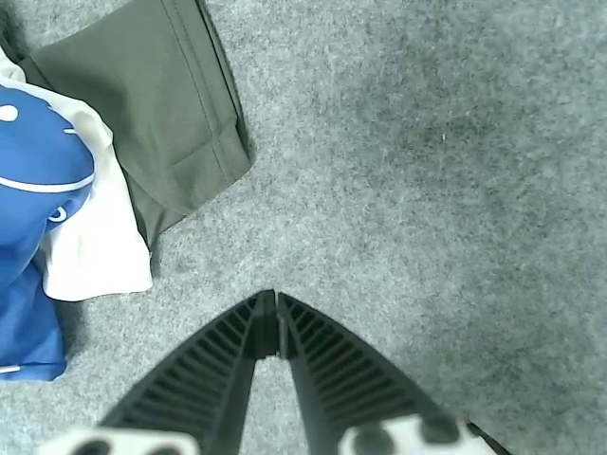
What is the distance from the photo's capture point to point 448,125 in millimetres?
210

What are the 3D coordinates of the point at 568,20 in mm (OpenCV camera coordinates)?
(126, -93, 197)

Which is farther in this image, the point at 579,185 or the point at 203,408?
the point at 579,185

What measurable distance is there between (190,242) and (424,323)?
0.133 meters

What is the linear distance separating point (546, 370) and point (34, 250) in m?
0.269

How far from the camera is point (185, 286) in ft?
0.765

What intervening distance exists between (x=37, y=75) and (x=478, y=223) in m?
0.231

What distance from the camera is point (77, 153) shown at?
0.188 metres

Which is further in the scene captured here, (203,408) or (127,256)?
(127,256)

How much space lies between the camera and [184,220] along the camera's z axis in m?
0.225

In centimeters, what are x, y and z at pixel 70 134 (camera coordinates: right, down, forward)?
(-9.6, -3.8, 18.7)

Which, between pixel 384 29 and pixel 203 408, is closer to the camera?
pixel 203 408

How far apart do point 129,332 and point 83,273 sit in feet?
0.140

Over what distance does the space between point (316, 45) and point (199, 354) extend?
158mm

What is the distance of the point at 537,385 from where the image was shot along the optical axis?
0.239m

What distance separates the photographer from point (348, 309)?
0.232 metres

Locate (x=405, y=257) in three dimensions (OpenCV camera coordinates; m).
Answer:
(0.058, 0.018, 0.225)

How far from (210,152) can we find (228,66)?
1.65 inches

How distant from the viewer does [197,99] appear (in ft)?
0.689

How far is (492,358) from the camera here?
0.771 ft

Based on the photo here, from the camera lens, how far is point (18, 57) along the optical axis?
21.5 cm
